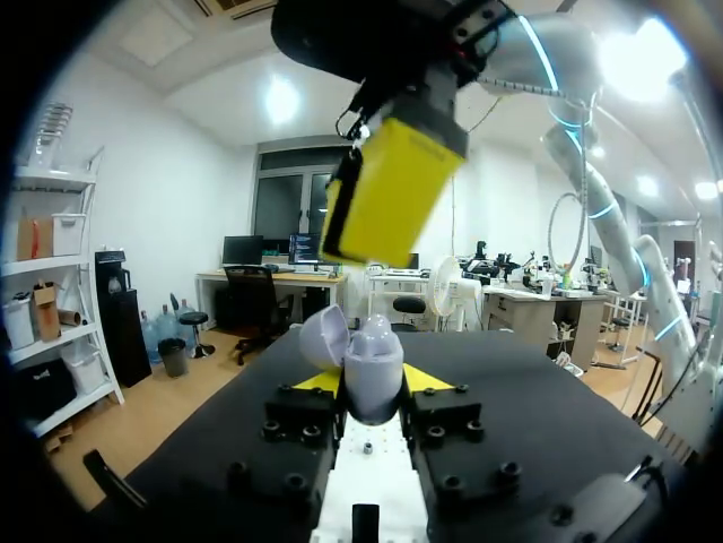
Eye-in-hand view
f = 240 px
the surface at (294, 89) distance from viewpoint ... 161 cm
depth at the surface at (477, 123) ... 204 cm
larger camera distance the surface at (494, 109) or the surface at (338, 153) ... the surface at (338, 153)
